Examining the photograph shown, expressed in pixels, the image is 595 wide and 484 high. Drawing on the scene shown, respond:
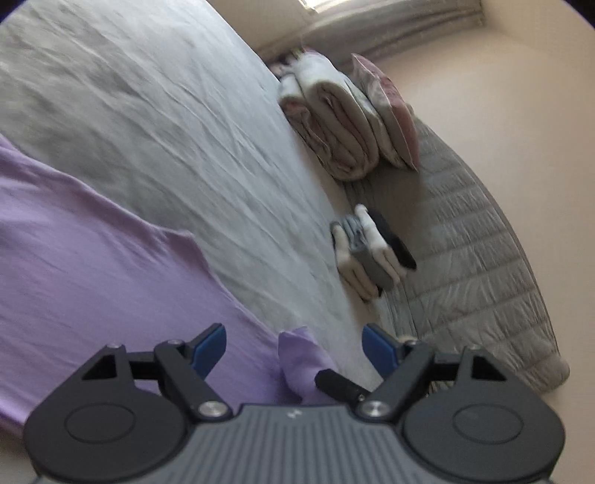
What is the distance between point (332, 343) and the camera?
463 millimetres

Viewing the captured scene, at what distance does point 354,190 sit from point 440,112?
37.70 inches

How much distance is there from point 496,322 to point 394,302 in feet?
1.39

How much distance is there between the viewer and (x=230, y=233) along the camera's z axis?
0.33 m

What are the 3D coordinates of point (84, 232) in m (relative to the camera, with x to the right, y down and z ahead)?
(-0.143, -0.021, 0.150)

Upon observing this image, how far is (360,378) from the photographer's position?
0.51 meters

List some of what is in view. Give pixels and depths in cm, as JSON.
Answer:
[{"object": "lilac shirt", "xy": [86, 260], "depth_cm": 14.5}, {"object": "pillow", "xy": [397, 115], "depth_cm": 101.3}, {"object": "grey bed sheet", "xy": [148, 111], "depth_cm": 26.6}, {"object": "quilted grey cover", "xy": [475, 242], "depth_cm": 99.1}]

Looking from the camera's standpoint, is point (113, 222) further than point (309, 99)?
No

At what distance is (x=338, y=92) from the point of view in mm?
935

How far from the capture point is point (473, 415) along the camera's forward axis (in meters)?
0.05

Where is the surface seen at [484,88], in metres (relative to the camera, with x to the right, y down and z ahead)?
(1.356, -1.235, 1.328)

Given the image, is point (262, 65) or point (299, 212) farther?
point (262, 65)

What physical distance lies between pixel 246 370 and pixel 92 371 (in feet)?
0.64

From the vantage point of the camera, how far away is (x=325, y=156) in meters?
1.14

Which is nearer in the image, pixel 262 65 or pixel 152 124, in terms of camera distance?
pixel 152 124

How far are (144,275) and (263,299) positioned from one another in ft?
0.55

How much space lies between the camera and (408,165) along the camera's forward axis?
129.1 cm

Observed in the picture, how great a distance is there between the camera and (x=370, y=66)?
1.20 meters
